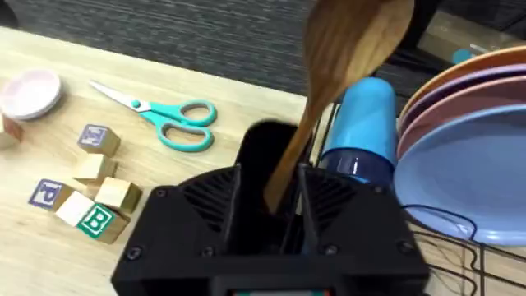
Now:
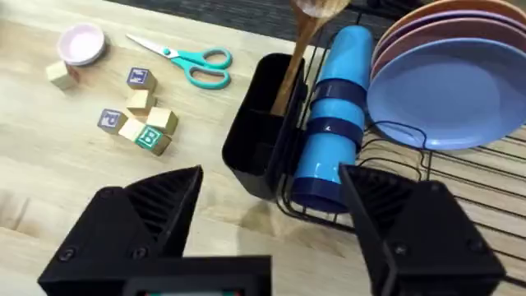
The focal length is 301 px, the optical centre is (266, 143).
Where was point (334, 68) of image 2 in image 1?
[347, 134]
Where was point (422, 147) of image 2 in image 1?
[469, 239]
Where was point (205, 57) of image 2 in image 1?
[183, 112]
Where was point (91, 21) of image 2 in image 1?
[50, 66]
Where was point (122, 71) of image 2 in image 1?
[77, 127]
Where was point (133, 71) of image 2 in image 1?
[88, 128]
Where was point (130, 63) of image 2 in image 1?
[88, 118]
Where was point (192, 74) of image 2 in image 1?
[165, 132]
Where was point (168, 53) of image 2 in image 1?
[138, 105]
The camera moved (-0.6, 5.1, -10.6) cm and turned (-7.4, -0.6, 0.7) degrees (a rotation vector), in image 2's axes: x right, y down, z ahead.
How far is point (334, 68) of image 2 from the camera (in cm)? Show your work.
Same point in image 1: (347, 134)
Lens distortion: small
Without the rotation = (347, 134) rotated by (7.4, 0.6, -0.7) degrees = (351, 94)
Disparity in y = 94 - 68 = 26 px
Pixels from centre = 94 - 143 = -49 px
Depth = (focal length * move down - pixels from centre * move ahead) / disparity = (301 * 5.1 - (-49) * (-10.6)) / 26 = (1535.1 - 519.4) / 26 = 1015.7 / 26 = 39.1 cm
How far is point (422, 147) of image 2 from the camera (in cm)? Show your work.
Same point in image 1: (469, 239)
Lens distortion: small
Without the rotation = (469, 239) rotated by (7.4, 0.6, -0.7) degrees = (468, 196)
Disparity in y = 196 - 147 = 49 px
Pixels from centre = 196 - 143 = 53 px
Depth = (focal length * move down - pixels from centre * move ahead) / disparity = (301 * 5.1 - 53 * (-10.6)) / 49 = (1535.1 - (-561.8)) / 49 = 2096.9 / 49 = 42.8 cm
